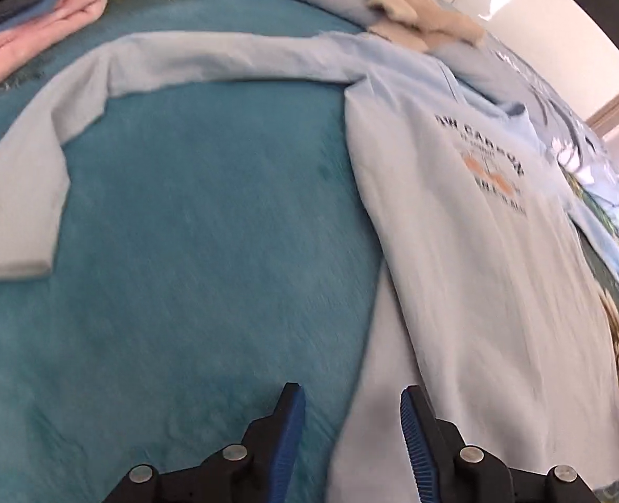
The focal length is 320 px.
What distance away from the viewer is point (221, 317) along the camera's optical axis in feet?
0.40

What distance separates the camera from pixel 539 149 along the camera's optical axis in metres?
0.37

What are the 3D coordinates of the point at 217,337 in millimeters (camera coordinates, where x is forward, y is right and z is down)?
(118, -36, 32)

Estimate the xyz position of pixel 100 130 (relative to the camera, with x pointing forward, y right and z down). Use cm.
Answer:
(14.9, -12.2, -7.5)

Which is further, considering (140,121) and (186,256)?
(140,121)

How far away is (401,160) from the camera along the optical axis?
0.699ft

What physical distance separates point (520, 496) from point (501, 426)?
89 mm

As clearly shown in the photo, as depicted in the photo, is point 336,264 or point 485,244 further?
point 485,244

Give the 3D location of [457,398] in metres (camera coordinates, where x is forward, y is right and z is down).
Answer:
(0.126, 0.068, 0.067)

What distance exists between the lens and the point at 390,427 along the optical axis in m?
0.12

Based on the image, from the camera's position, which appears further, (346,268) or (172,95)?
(172,95)

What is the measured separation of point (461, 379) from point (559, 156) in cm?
52.3

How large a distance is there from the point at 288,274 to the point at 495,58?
728 millimetres

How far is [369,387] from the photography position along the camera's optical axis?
12.6cm

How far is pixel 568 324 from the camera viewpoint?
0.657ft

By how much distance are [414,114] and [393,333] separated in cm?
21.1

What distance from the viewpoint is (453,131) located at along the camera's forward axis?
28.1 centimetres

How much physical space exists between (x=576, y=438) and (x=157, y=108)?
0.37 m

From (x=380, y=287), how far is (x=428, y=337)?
34 mm

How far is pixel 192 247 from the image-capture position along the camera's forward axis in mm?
134

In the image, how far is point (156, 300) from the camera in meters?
0.12
